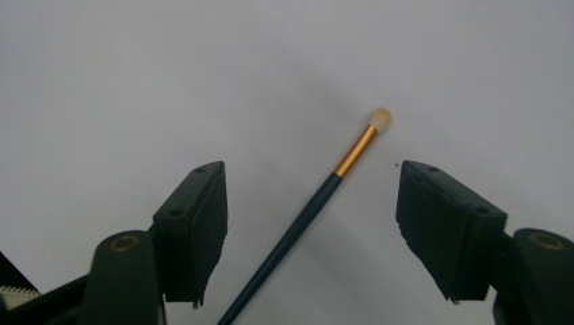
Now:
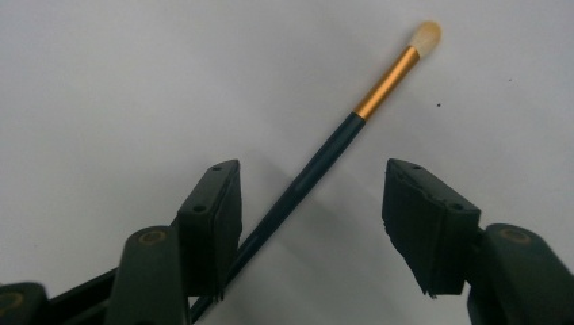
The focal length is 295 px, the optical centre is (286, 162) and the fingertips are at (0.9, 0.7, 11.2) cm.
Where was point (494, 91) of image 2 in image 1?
[437, 154]
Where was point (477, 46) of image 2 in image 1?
[419, 123]
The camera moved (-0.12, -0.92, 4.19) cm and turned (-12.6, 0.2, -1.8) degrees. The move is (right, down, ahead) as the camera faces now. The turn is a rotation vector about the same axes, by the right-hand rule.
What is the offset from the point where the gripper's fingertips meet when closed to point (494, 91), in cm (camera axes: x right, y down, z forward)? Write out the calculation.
Same point in image 1: (437, 154)
Lens distortion: small
Without the rotation = (437, 154) rotated by (12.6, -0.2, 1.8) degrees = (441, 93)
Shift in x = 441 - 494 = -53 px
Pixels from centre = 441 - 286 = 155 px
Depth = (focal length * move right - pixels from centre * move ahead) / shift = (295 * (-0.12) - 155 * 4.19) / (-53) = (-35.4 - 649.45) / (-53) = -684.85 / (-53) = 12.9 cm
Right of the camera = (x - centre x) * depth / focal length = (494 - 286) * 12.9 / 295 = 9.1 cm
Down from the camera = (y - centre y) * depth / focal length = (91 - 162) * 12.9 / 295 = -3.1 cm
From the fingertips = (right, down, depth) - fingertips = (9.1, -3.1, 12.9) - (0.9, 0.7, 11.2) = (8.2, -3.8, 1.7) cm
Between the fingers? no
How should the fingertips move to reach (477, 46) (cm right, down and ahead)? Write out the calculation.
Same point in image 1: (419, 123)
Lens distortion: small
Without the rotation = (419, 123) rotated by (12.6, -0.2, 1.8) degrees = (427, 59)
Shift in x = 427 - 477 = -50 px
Pixels from centre = 427 - 286 = 141 px
Depth = (focal length * move right - pixels from centre * move ahead) / shift = (295 * (-0.12) - 141 * 4.19) / (-50) = (-35.4 - 590.79) / (-50) = -626.19 / (-50) = 12.5 cm
Right of the camera = (x - centre x) * depth / focal length = (477 - 286) * 12.5 / 295 = 8.1 cm
Down from the camera = (y - centre y) * depth / focal length = (46 - 162) * 12.5 / 295 = -4.9 cm
From the fingertips = (right, down, depth) - fingertips = (8.1, -4.9, 12.5) - (0.9, 0.7, 11.2) = (7.2, -5.6, 1.3) cm
Between the fingers? no
